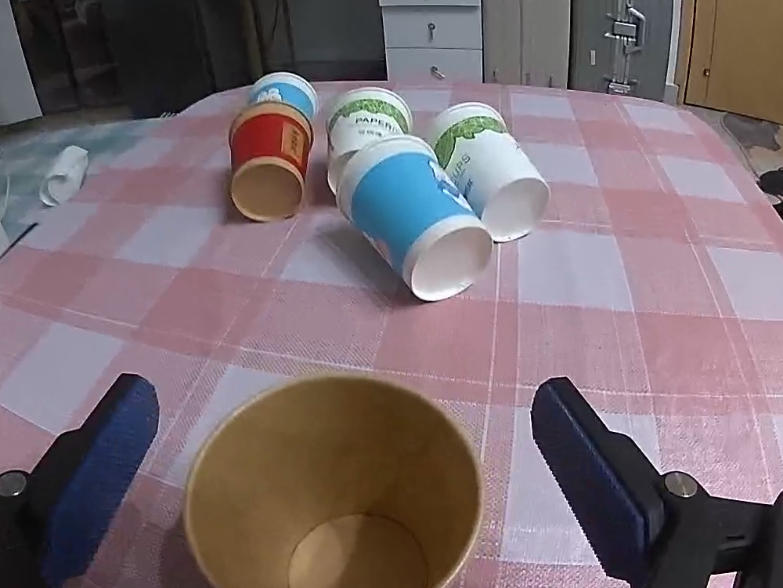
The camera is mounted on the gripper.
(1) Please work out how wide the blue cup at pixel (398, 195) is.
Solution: 2.2 inches
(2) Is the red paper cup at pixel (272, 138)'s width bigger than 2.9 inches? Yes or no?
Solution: no
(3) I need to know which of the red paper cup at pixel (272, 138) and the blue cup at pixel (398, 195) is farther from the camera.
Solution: the red paper cup
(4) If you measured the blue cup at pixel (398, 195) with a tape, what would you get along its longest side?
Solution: 4.0 inches
